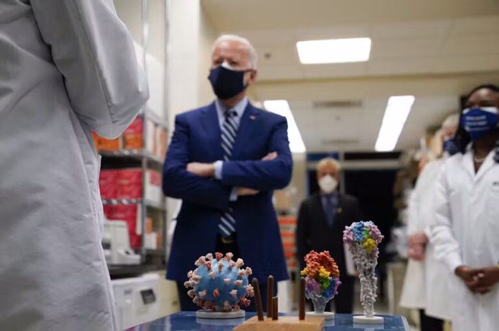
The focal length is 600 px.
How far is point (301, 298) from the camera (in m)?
1.104
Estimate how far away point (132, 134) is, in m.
4.176
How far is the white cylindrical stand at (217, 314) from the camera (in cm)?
121.6
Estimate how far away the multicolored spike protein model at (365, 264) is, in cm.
126.8
